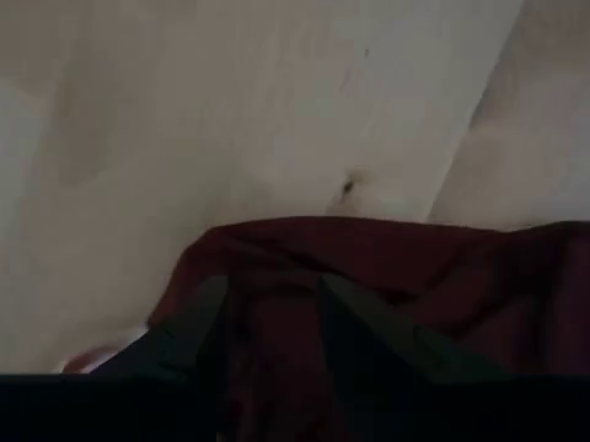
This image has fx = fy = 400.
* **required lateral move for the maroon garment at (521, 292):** right
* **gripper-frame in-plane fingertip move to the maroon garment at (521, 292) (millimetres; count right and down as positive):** 113, 31
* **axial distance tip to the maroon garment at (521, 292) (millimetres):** 55
